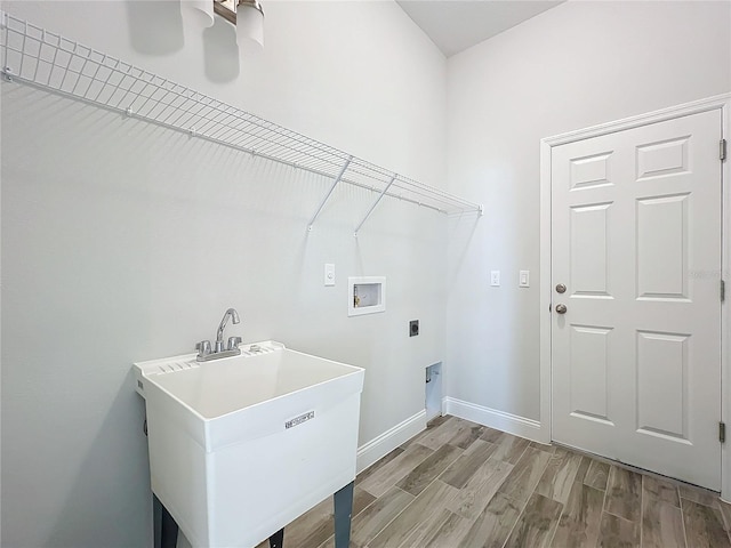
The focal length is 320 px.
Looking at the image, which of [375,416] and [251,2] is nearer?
[251,2]

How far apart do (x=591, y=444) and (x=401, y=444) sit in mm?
1184

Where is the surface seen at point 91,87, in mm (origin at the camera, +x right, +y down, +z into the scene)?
(-829, -566, 963)

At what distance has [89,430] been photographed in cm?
97

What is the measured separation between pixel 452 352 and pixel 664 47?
228cm

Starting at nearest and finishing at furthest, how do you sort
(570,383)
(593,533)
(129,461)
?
(129,461), (593,533), (570,383)

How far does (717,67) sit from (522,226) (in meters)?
1.18

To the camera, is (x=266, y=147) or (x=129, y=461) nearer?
(x=129, y=461)

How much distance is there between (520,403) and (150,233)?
7.93ft

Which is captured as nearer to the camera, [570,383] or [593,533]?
[593,533]

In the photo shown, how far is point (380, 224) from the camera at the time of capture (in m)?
2.01

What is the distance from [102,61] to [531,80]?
8.04ft

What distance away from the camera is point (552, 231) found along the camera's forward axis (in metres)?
2.13

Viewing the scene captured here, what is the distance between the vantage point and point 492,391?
2385 millimetres

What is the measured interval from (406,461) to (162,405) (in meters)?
1.55

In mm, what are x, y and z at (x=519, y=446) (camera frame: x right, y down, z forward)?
(1017, 1145, 2105)

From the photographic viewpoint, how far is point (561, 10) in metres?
2.10

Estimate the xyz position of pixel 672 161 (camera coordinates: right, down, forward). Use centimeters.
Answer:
(169, -62, 176)

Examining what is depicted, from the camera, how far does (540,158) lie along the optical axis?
2176mm

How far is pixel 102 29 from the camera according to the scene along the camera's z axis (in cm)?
98

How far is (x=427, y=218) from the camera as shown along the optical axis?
243 cm

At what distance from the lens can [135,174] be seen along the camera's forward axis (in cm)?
105

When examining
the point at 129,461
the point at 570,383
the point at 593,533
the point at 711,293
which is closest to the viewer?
the point at 129,461
